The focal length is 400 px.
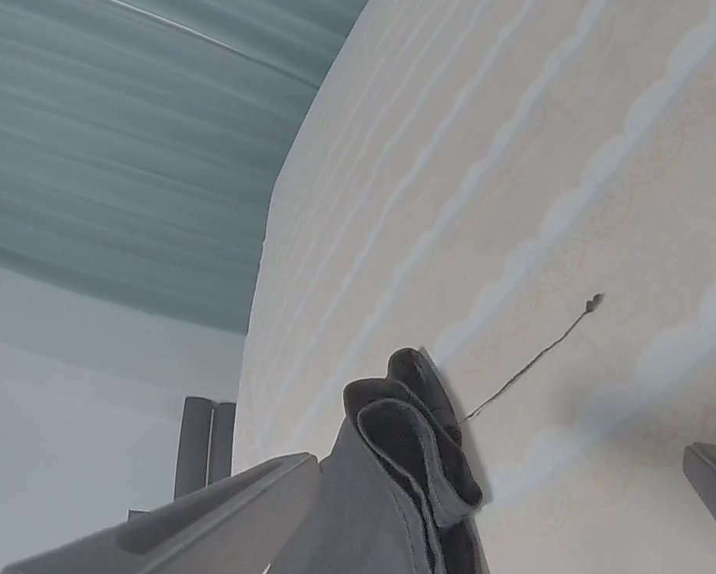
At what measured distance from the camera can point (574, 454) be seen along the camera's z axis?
117 mm

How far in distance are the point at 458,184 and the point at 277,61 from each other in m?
1.474

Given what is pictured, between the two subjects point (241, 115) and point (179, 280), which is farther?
point (179, 280)

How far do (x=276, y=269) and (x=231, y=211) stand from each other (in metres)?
1.248

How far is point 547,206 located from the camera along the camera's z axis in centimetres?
15.6

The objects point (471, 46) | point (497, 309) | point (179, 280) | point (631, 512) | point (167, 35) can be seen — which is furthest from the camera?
point (179, 280)

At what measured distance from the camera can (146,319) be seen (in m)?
2.376

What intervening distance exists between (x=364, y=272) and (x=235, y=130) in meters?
1.521

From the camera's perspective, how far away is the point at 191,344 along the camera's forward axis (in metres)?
2.418

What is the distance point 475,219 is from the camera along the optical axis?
0.207m

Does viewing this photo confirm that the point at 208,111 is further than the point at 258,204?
No

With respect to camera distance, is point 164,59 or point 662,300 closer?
point 662,300

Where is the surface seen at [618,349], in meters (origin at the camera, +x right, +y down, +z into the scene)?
(0.082, 0.022, 0.110)

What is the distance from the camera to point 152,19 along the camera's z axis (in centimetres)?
129.0

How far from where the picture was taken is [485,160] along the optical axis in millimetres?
211

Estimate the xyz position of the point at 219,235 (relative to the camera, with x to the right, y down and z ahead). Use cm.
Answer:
(-69.0, -24.2, 203.0)

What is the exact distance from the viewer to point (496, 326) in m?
0.172

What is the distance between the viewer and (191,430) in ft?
7.044

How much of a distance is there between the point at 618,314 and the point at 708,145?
64 millimetres

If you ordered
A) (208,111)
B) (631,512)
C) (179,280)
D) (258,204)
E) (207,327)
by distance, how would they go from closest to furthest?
(631,512) → (208,111) → (258,204) → (179,280) → (207,327)

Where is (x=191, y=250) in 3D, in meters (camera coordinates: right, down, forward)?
(-0.857, -0.174, 2.083)

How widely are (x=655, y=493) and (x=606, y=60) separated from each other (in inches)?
6.83

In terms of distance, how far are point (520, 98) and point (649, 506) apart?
0.659ft
